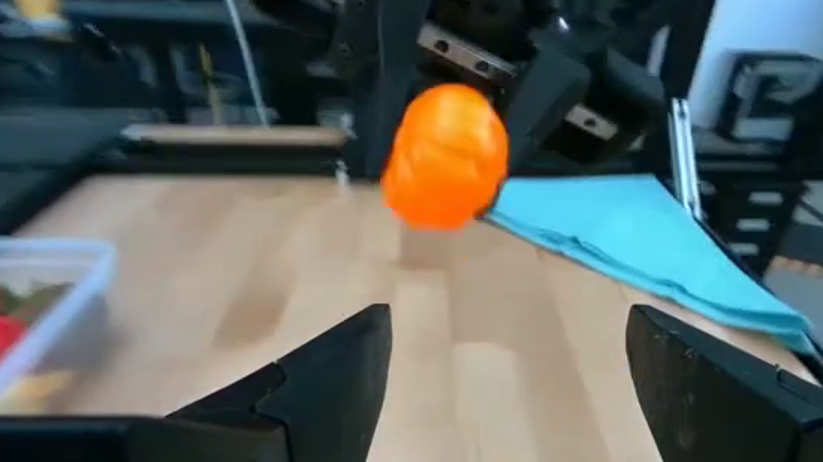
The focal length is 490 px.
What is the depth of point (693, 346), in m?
0.08
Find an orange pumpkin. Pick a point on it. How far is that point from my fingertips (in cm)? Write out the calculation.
Where the fingertips would meet: pixel (513, 327), depth ≈ 11.0 cm
Orange pumpkin: pixel (445, 172), depth ≈ 15.9 cm
Ahead = object depth - fingertip depth = 15.9 - 11.0 = 4.9 cm
Right of the fingertips ≈ -1.8 cm
Down from the fingertips ≈ -4.2 cm
Total distance = √(ahead² + right² + down²) = √(4.9² + (-1.8)² + (-4.2)²) = 6.7 cm
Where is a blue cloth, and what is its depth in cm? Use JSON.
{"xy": [611, 222], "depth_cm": 54.1}
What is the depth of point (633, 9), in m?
0.58
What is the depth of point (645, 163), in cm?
65.1
